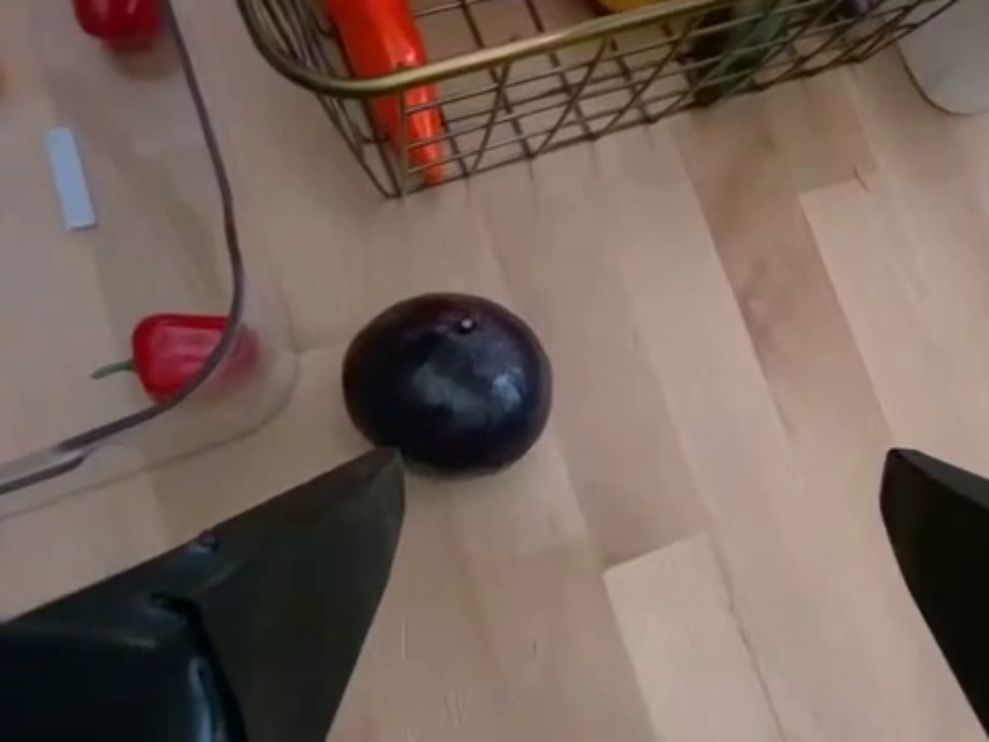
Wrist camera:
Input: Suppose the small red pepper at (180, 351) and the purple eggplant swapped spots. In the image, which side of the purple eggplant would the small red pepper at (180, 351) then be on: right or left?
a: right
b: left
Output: a
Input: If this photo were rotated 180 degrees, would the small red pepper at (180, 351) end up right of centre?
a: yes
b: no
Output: a
